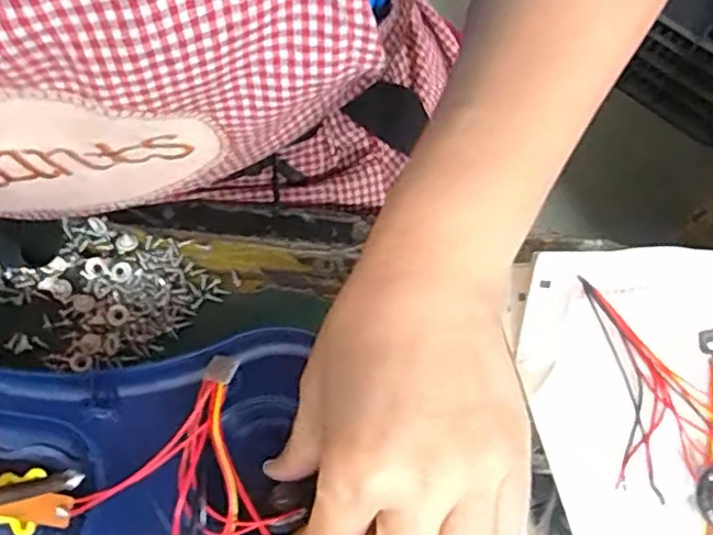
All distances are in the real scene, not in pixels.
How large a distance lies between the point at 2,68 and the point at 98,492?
0.573 ft

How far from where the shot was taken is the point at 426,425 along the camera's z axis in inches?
8.08

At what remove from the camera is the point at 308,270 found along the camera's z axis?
0.331m

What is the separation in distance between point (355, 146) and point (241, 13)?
0.183m

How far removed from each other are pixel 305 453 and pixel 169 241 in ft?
0.457

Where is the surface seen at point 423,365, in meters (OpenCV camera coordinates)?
(0.022, 0.032, 0.214)

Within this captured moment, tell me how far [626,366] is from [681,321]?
1.51 inches

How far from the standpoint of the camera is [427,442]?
204 mm

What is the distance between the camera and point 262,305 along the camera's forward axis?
32.8cm

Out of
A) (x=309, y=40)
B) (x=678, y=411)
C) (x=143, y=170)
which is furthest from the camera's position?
(x=678, y=411)

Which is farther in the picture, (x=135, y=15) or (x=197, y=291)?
(x=197, y=291)

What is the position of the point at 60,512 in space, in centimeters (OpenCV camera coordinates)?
(-12.2, 10.1, 26.9)

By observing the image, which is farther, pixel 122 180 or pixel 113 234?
pixel 113 234

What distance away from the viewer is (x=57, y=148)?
0.747ft

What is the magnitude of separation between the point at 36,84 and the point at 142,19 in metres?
0.044

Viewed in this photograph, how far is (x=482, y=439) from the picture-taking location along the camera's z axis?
21.2 cm

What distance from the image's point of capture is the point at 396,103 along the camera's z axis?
1.140 ft

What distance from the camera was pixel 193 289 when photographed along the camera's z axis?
0.326 m

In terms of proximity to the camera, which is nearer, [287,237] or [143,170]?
[143,170]

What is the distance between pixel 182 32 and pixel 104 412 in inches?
6.74

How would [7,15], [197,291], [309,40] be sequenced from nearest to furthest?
[7,15] → [309,40] → [197,291]

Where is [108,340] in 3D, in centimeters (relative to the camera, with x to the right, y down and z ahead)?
(-11.9, 3.5, 31.5)

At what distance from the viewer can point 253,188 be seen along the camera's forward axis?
34.4 centimetres
